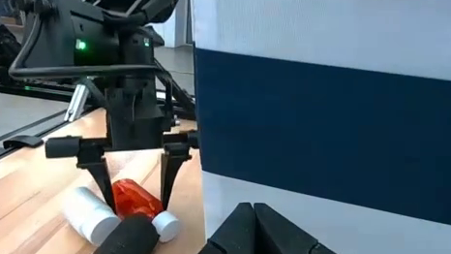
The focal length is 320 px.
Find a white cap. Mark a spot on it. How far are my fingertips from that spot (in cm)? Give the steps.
Where the fingertips would meet: at (251, 217), depth: about 10.9 cm
White cap: at (167, 226), depth: about 33.6 cm
Forward = object depth - fingertip depth = 33.6 - 10.9 = 22.7 cm
Right of the fingertips: about -6.7 cm
Down from the fingertips: about 4.8 cm
Straight-line distance = sqrt(forward^2 + right^2 + down^2) = sqrt(22.7^2 + (-6.7)^2 + 4.8^2) = 24.1 cm
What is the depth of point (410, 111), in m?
0.121
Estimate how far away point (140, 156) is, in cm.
53.2
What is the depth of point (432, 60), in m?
0.110
